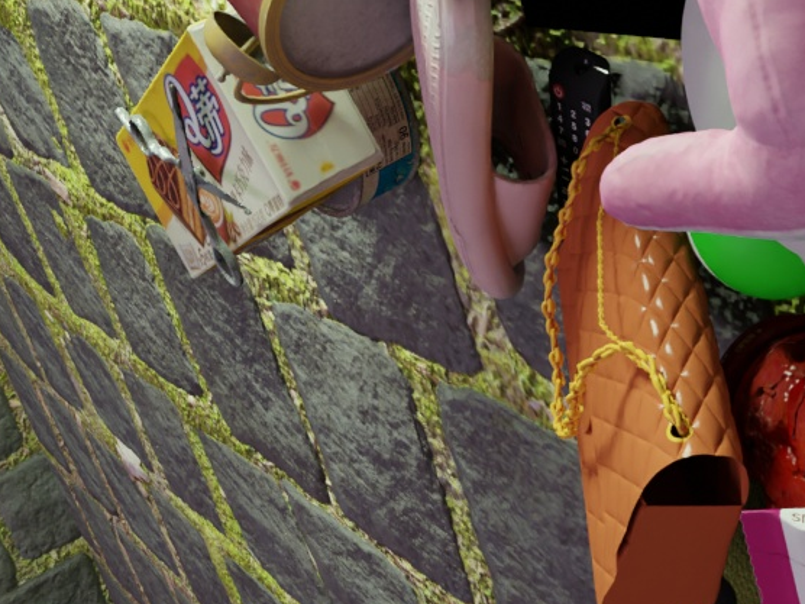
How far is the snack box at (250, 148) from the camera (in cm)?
77.7
